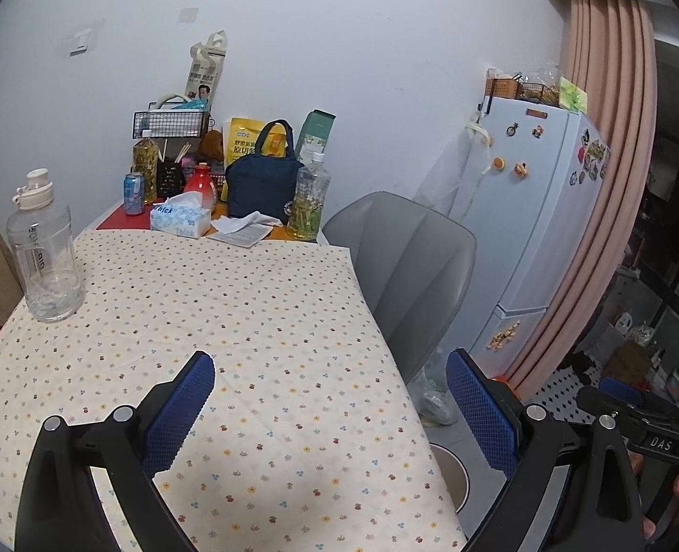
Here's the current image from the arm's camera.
- What depth would a depth sensor at the camera report for the spot at (337, 502)? Measure in cm. Number only.
= 23.5
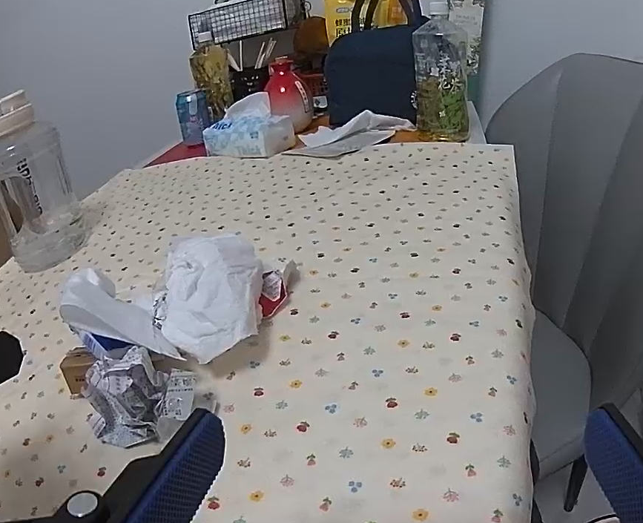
- What depth would a depth sensor at the camera report for the spot at (179, 188)? Measure in cm. Number only.
= 67.8
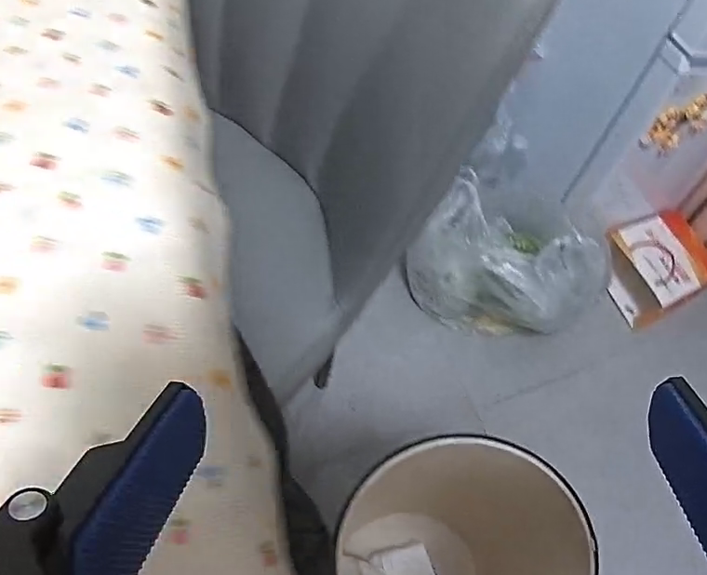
- What depth would a depth sensor at the camera report for the spot at (603, 404)? Measure in cm. Number only.
= 102.6
